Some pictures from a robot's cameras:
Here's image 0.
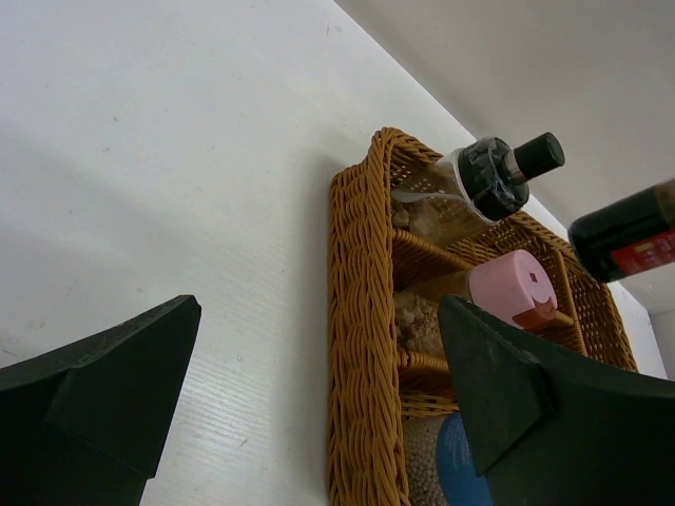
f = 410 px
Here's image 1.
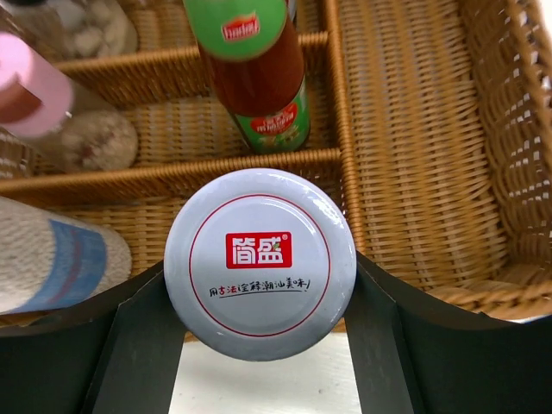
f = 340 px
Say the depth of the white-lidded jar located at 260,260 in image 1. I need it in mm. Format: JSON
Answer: {"result_mm": 103}
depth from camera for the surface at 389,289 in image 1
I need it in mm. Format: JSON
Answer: {"result_mm": 92}
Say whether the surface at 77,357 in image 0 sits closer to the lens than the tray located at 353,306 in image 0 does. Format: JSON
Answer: {"result": true}
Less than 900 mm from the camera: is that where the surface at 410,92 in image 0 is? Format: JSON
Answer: {"result": true}
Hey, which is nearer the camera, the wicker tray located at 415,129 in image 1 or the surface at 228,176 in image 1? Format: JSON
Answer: {"result": "surface at 228,176 in image 1"}
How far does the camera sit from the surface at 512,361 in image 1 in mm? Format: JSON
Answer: {"result_mm": 42}
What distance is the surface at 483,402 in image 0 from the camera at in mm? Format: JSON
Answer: {"result_mm": 107}
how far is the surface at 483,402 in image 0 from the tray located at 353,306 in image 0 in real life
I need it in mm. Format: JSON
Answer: {"result_mm": 165}
